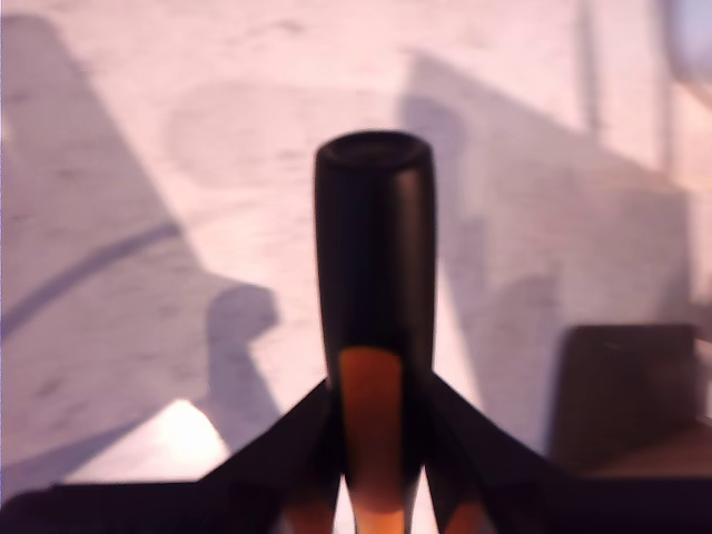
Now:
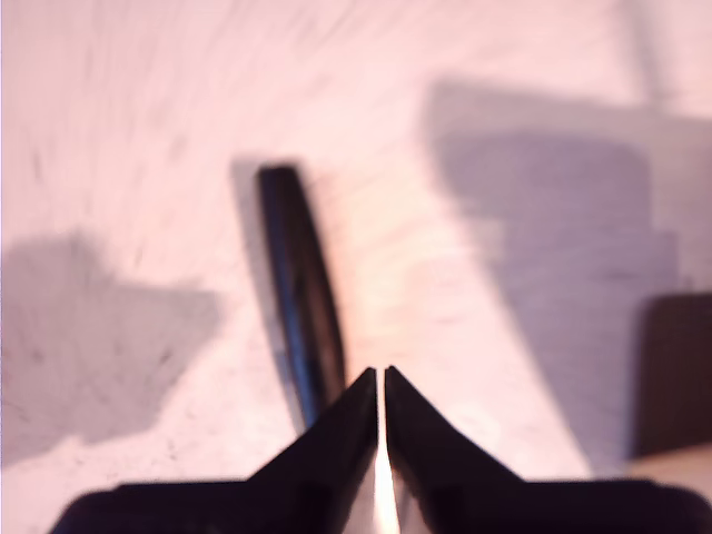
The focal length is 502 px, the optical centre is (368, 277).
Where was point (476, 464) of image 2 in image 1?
on the gripper
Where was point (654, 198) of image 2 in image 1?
[581, 227]
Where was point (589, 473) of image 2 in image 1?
hidden
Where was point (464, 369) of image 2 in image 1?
hidden
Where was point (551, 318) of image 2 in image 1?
[494, 344]
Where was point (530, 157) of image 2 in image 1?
[494, 167]
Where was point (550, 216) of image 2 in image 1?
[504, 234]
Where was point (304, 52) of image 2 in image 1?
out of view
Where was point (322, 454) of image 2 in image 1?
on the gripper
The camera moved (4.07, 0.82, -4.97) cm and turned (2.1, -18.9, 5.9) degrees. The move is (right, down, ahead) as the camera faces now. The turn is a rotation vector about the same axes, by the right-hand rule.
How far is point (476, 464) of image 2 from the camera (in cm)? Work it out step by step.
In image 1: it moves with the camera, so can't triangulate
Depth by eye: about 8.3 cm
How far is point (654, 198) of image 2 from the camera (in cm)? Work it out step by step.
In image 1: (581, 227)
Lens distortion: small
Corrected for the turn = (581, 227) rotated by (-2.1, 18.9, -5.9) degrees = (809, 200)
Shift in x = 809 - 654 = 155 px
Pixels from centre = 809 - 368 = 441 px
Depth = (focal length * move right - pixels from centre * move ahead) / shift = (502 * 4.07 - 441 * (-4.97)) / 155 = (2043.14 - (-2191.77)) / 155 = 4234.91 / 155 = 27.3 cm
